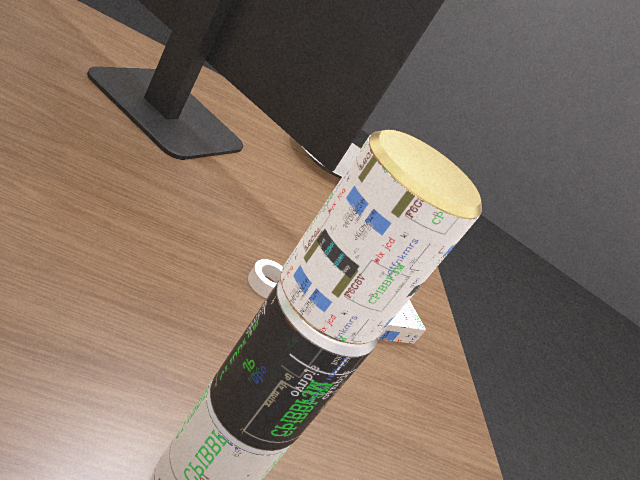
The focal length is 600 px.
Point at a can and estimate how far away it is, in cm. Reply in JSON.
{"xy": [378, 237], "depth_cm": 31.0}
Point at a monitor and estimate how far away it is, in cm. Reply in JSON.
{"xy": [274, 65], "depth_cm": 81.4}
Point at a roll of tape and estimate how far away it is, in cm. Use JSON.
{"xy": [260, 280], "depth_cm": 70.7}
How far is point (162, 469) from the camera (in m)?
0.457
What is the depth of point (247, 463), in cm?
41.1
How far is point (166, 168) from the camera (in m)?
0.817
